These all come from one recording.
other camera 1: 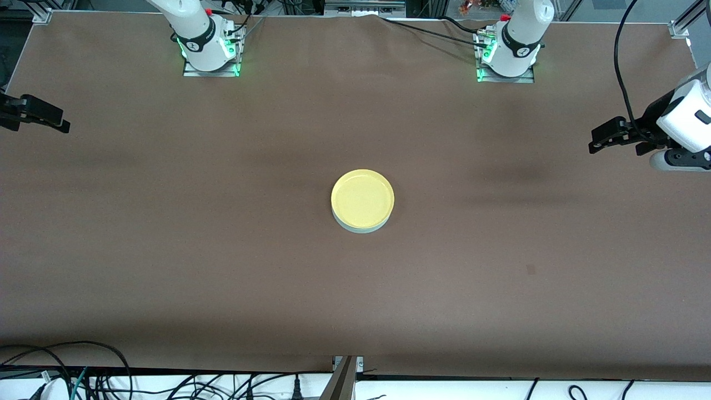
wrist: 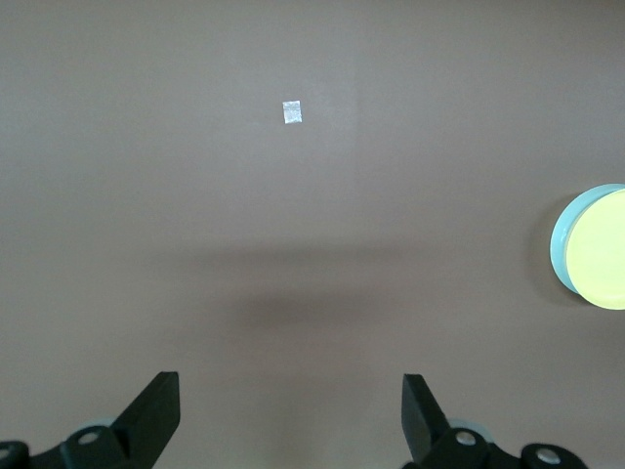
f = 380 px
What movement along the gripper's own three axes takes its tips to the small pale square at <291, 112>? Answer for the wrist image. Left by 2.5 cm, then up by 20.7 cm, then forward by 39.1 cm
